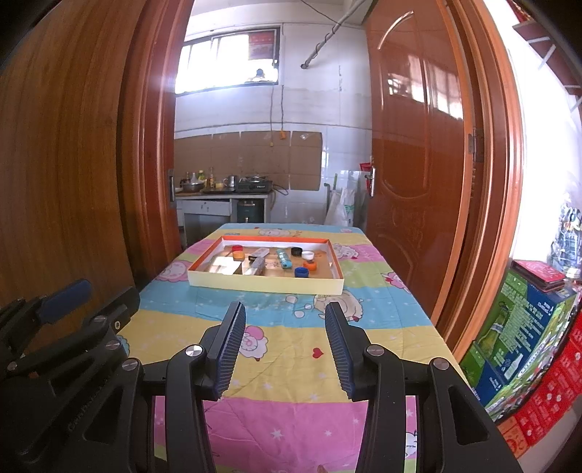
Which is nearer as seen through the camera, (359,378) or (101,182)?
(359,378)

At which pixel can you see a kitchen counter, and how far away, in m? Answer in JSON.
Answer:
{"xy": [221, 192], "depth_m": 2.005}

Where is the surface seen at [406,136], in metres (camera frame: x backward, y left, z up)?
(-0.784, -0.515, 0.486)

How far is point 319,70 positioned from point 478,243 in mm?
2494

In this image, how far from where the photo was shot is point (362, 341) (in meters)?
0.084

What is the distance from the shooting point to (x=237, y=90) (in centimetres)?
206.0

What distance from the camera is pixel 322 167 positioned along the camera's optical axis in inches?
91.86

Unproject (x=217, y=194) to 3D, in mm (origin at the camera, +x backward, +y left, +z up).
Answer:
(-1960, 638, 506)

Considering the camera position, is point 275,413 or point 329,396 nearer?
point 275,413

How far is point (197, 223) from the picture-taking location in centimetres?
226.8

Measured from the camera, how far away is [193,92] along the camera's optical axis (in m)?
2.058

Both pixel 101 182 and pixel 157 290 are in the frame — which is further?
pixel 157 290

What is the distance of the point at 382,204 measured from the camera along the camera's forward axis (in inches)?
44.06

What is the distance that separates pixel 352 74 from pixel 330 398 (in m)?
2.846

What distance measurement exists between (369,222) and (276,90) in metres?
1.860

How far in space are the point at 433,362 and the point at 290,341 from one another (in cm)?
24.4

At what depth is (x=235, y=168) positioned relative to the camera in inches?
92.99

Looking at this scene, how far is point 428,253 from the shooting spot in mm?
694
